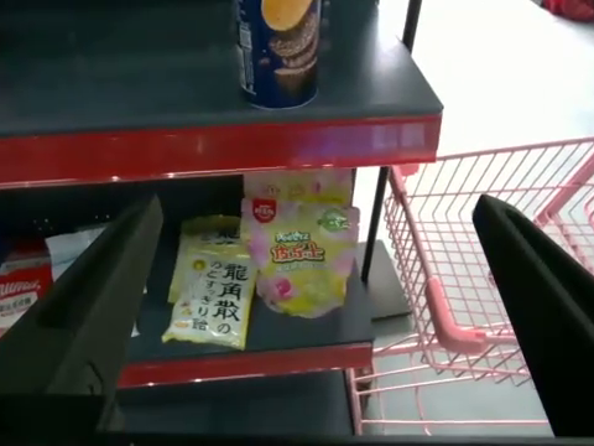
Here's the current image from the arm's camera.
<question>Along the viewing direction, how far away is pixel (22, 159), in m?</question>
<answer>~0.319 metres</answer>
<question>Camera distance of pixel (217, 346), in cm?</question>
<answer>~63.9 centimetres</answer>
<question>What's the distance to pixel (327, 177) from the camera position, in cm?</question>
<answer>~64.7 centimetres</answer>
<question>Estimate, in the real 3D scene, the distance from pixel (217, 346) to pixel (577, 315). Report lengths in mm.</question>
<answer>~611 millimetres</answer>
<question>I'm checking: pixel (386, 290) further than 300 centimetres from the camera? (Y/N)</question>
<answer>N</answer>
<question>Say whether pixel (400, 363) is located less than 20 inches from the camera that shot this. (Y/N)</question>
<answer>N</answer>
